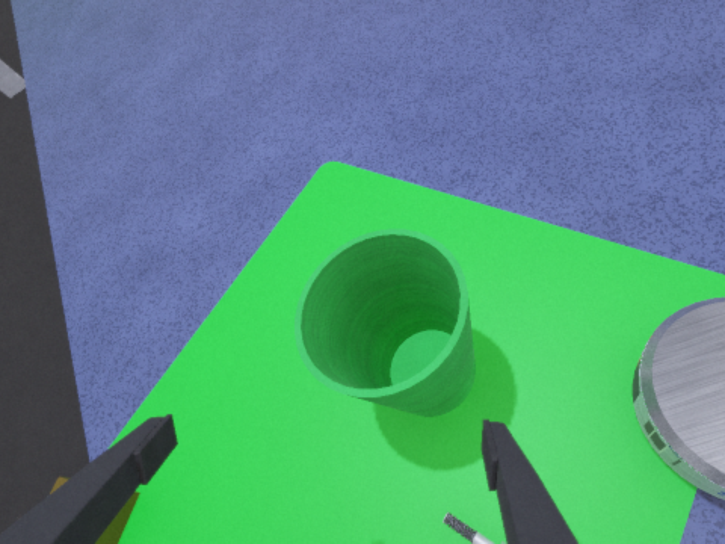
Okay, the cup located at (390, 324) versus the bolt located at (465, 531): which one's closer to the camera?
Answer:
The bolt
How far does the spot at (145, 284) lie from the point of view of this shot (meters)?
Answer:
0.387 meters
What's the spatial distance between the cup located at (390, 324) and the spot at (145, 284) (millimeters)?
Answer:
237 millimeters
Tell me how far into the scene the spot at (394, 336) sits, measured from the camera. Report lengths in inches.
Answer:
10.2 inches
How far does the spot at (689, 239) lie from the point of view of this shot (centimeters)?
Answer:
23.7 centimeters
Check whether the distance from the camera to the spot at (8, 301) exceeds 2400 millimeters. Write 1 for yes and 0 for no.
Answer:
0
